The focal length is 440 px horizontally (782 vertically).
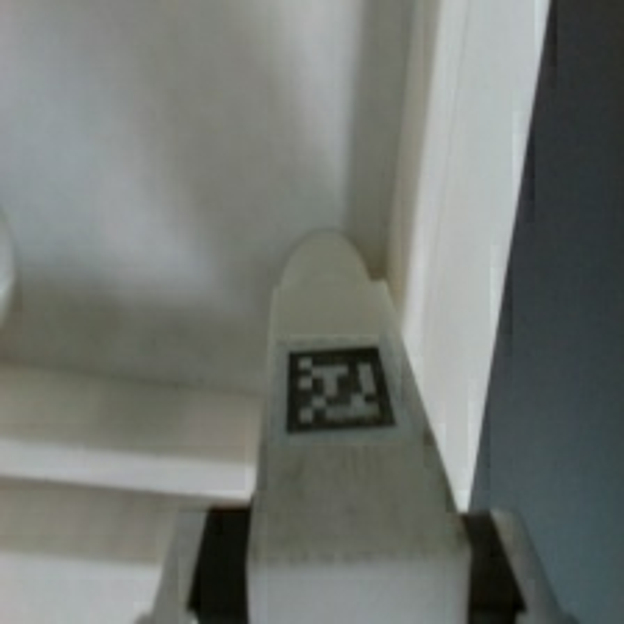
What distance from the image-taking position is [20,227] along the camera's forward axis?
12.5 centimetres

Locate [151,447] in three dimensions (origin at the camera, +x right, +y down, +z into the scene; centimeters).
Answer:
(-4.4, 2.1, 11.8)

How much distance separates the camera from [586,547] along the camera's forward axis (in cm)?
17.5

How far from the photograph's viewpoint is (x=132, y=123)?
4.86 inches

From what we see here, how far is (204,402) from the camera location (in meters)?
0.133

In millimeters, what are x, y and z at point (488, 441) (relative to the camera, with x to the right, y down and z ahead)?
(64, 28, 163)

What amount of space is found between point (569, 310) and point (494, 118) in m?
0.069

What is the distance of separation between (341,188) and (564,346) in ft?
0.295

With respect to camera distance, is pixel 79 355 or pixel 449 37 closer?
pixel 449 37

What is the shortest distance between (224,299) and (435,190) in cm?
6.4

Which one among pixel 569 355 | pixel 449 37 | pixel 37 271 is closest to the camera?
pixel 449 37

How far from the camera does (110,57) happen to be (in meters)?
0.120

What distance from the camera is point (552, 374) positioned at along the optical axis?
16.0cm

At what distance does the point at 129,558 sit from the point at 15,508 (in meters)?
0.041

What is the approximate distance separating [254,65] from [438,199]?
0.181ft

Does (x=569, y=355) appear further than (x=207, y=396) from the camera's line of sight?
Yes

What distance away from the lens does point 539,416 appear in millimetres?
162

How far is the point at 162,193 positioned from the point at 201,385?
35 millimetres

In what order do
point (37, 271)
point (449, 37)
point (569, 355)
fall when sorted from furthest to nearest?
point (569, 355), point (37, 271), point (449, 37)

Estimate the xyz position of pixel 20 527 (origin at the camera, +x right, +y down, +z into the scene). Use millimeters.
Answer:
(-92, 39, 138)

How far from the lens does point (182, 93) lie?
12.3 centimetres

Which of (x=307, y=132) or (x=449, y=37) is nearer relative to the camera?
(x=449, y=37)

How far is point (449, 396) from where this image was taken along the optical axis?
123 mm
